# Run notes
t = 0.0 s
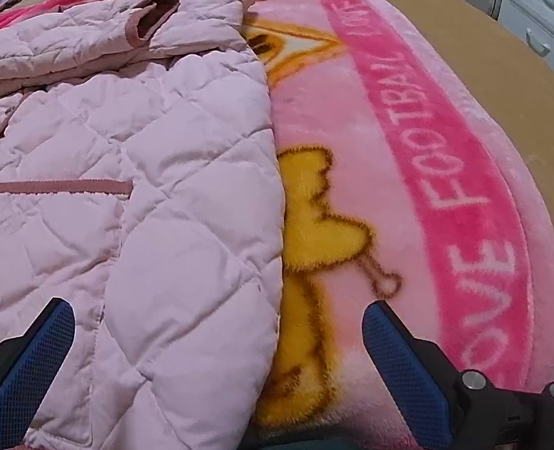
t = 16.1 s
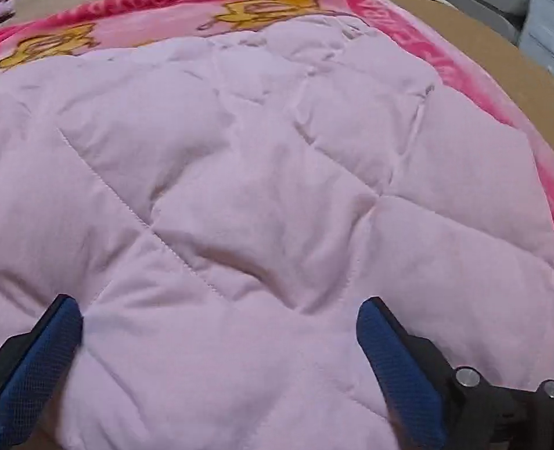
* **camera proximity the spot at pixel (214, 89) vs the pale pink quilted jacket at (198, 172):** The pale pink quilted jacket at (198, 172).
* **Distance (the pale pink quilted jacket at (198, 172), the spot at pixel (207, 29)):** 438 millimetres.
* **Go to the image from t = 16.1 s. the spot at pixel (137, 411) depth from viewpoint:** 82 millimetres.
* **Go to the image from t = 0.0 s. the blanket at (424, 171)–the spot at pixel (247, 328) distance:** 187 millimetres.
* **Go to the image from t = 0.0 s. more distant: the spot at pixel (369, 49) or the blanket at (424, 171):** The spot at pixel (369, 49).
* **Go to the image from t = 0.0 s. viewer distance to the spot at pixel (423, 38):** 405 millimetres.
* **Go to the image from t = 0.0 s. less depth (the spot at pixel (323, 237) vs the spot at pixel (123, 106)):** The spot at pixel (323, 237).
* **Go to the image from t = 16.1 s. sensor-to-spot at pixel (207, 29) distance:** 467 millimetres.
